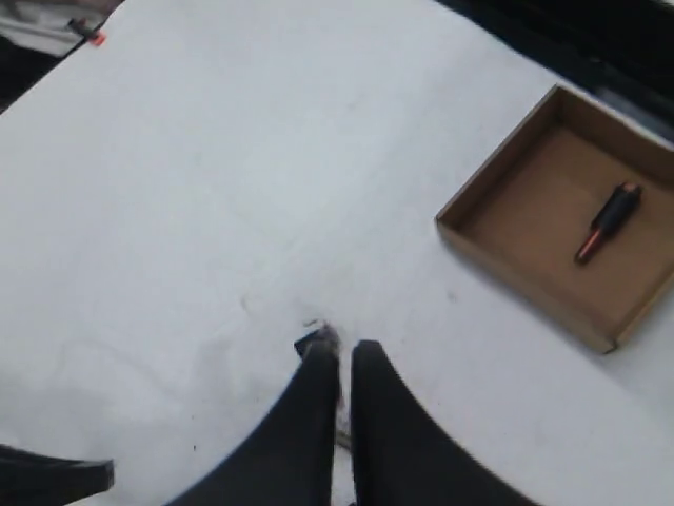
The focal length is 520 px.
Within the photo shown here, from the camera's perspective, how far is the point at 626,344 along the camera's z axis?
15.15 inches

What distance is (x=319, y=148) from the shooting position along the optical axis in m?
0.495

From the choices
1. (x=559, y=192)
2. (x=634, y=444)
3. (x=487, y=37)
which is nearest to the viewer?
(x=634, y=444)

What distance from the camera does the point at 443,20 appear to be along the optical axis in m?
0.507

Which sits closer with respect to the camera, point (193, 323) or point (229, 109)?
point (193, 323)

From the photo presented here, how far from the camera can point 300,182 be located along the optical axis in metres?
0.487

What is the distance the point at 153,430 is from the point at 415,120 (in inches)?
14.15

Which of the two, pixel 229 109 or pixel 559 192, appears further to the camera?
pixel 229 109

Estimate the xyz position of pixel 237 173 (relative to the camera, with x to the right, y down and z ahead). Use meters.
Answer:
(-0.107, -0.057, 0.507)

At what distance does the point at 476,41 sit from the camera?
49.1cm

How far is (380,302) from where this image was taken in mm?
435

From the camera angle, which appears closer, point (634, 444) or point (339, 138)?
point (634, 444)

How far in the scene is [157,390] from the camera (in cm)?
45.4

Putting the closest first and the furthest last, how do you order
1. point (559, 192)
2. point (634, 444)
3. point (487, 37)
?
point (634, 444) → point (559, 192) → point (487, 37)

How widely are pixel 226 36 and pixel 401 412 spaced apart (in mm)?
553

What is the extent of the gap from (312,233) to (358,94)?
0.147 metres

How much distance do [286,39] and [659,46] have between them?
345 mm

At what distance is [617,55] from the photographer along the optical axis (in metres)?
0.457

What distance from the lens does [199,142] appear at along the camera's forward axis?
0.528 meters

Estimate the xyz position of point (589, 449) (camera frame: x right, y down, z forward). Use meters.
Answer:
(0.173, 0.156, 0.369)

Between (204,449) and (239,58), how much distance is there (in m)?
0.385

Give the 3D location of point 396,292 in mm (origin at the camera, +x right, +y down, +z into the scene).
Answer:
(43, 52, 434)

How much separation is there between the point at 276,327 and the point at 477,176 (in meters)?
0.212
